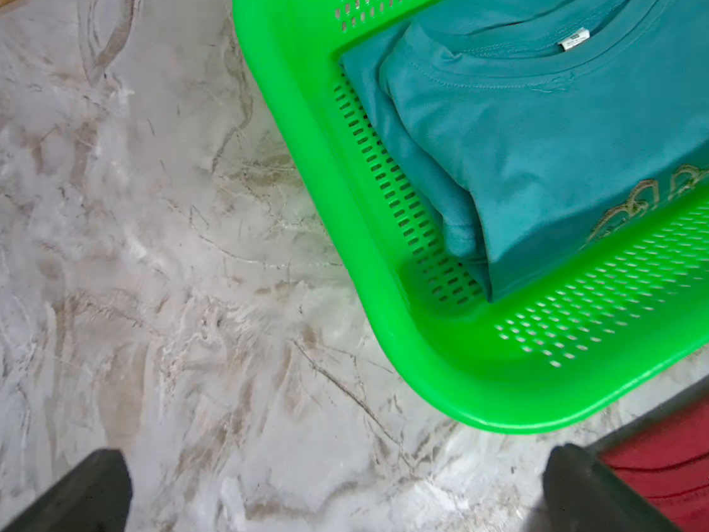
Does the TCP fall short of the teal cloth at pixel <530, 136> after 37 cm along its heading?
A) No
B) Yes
A)
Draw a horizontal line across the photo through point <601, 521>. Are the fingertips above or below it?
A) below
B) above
B)
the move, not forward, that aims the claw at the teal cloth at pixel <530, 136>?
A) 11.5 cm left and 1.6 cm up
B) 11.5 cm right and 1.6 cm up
B)
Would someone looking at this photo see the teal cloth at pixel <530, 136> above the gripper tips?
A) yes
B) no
A)
